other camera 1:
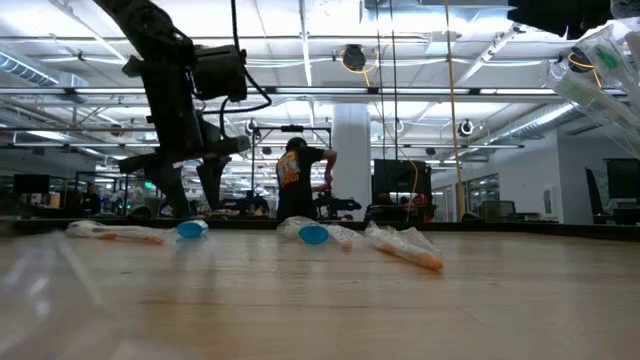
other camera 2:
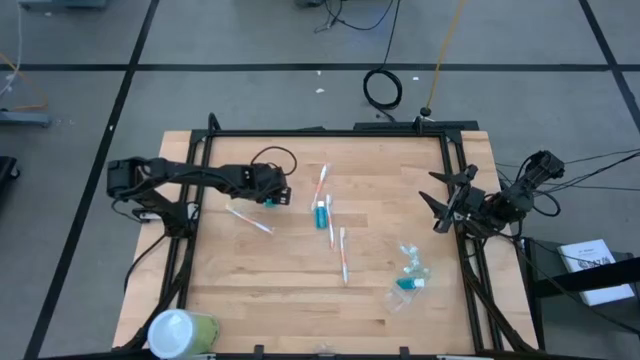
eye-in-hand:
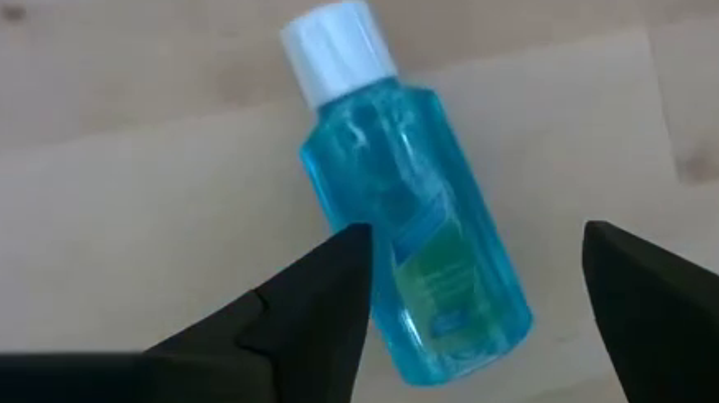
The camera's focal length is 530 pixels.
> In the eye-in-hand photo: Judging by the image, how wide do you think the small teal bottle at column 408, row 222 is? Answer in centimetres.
3.7
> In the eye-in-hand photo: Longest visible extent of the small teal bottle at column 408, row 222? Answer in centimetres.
9.7
